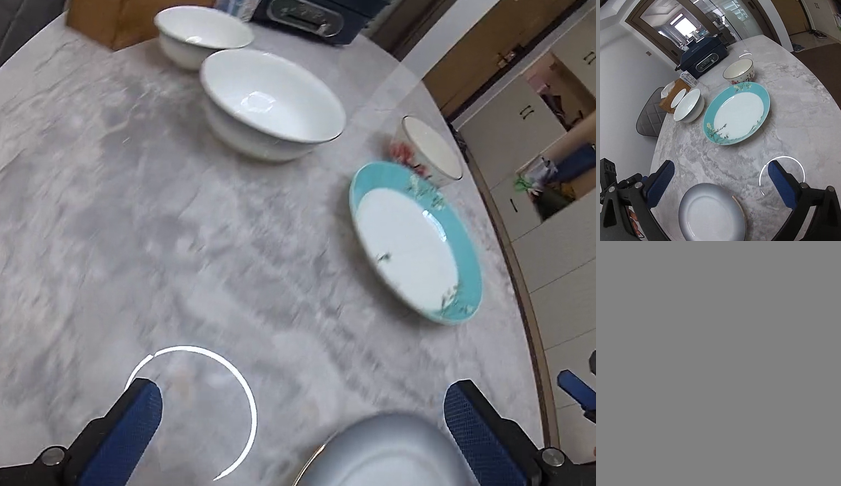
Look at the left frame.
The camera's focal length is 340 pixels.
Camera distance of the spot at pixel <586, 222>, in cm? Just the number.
178.9
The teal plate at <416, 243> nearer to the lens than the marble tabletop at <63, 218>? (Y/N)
N
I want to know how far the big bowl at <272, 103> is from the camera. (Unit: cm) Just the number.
39.4
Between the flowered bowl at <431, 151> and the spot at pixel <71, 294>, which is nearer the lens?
spot at pixel <71, 294>
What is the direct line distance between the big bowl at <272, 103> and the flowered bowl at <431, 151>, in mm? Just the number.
219
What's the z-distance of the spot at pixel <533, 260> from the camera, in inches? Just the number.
85.3
